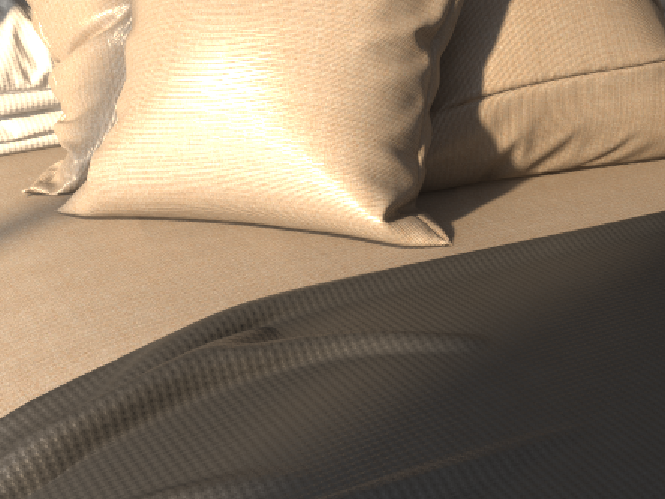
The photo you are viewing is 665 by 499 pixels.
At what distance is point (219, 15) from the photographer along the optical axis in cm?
168

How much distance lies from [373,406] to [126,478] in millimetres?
214

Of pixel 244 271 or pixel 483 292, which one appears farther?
pixel 244 271

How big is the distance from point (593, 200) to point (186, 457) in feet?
2.69

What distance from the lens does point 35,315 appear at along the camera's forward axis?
153 cm

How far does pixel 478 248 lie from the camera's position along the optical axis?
1594mm

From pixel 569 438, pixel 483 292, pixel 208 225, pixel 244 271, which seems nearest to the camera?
pixel 569 438

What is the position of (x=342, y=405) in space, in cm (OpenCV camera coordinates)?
(1, 14, 118)

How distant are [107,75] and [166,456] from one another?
88 cm

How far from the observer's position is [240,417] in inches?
46.6

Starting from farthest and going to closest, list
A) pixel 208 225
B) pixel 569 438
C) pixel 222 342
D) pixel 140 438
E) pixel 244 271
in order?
pixel 208 225 → pixel 244 271 → pixel 222 342 → pixel 140 438 → pixel 569 438

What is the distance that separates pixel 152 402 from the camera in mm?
1206

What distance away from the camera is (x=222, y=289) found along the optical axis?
1512 mm

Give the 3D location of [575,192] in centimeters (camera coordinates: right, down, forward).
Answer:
(33, -8, 180)

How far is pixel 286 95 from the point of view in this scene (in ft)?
5.29

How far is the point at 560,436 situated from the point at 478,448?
7 centimetres

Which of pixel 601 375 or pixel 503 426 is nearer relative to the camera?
pixel 503 426

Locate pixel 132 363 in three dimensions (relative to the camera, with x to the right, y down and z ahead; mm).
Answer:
(-185, 108, 1287)

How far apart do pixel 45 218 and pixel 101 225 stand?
0.10 metres

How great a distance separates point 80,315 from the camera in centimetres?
150

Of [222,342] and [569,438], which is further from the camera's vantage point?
[222,342]

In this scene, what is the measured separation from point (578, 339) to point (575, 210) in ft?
1.58

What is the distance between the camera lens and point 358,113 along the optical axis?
1.61 metres
